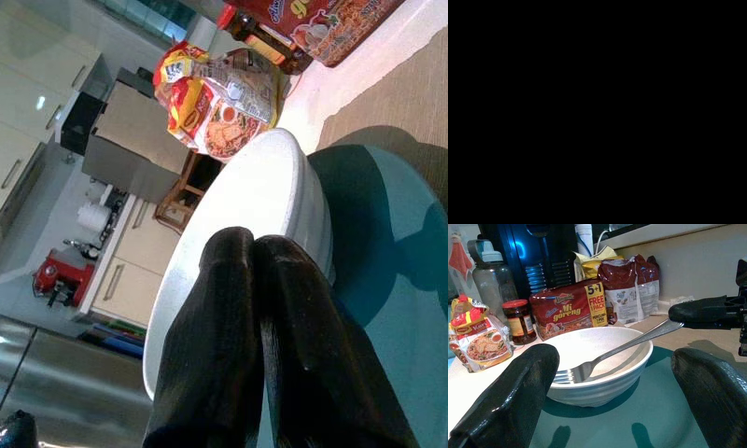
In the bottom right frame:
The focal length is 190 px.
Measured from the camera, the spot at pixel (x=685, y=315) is 21.4 cm away.
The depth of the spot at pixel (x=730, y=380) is 6.5 cm.
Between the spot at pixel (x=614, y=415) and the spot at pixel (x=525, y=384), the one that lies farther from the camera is the spot at pixel (x=614, y=415).
